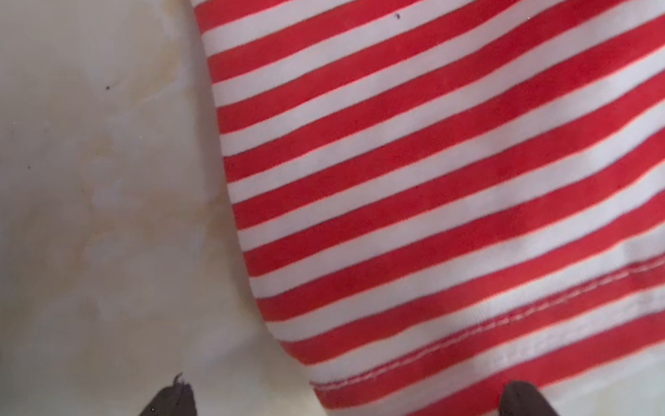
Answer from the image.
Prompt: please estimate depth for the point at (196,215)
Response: 0.116 m

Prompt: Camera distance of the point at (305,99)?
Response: 0.103 m

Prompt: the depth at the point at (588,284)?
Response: 0.110 m

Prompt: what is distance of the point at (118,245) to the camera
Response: 0.117 m

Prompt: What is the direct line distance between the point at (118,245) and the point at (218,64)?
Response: 0.043 m

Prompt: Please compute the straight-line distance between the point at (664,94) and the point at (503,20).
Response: 0.034 m

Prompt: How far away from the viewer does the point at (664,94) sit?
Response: 0.100 m

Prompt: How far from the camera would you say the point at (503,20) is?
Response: 0.098 m

